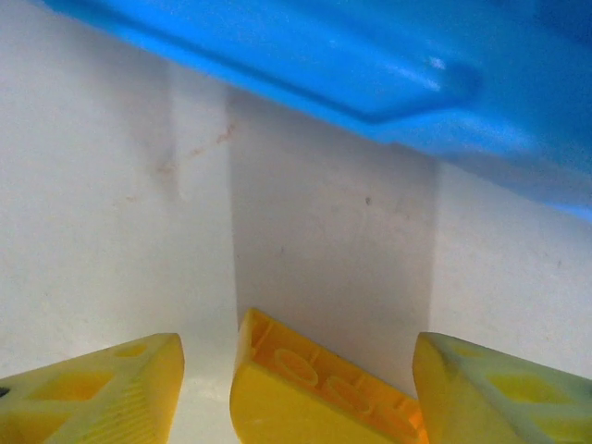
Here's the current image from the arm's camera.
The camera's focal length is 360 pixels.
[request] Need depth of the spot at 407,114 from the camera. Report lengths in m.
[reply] 0.065 m
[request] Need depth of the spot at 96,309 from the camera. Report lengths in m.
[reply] 0.101 m
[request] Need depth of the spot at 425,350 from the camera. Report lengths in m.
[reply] 0.087 m
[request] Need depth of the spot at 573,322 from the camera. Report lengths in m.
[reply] 0.115 m
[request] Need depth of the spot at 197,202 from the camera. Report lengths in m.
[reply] 0.100 m
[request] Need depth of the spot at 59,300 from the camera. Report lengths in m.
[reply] 0.100 m
